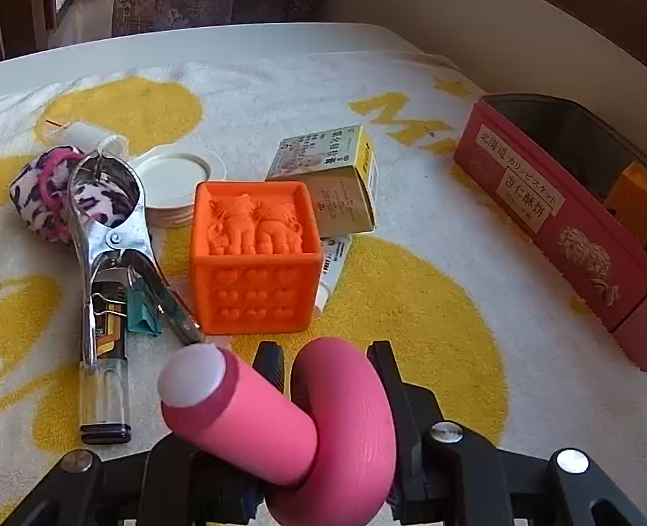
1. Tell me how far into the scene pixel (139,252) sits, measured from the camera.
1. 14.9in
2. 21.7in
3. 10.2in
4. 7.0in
4.
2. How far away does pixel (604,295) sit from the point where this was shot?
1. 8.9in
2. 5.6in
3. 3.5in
1.
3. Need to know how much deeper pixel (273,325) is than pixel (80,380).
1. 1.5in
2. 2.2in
1.
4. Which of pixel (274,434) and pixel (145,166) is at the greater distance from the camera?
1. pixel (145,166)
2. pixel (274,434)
1.
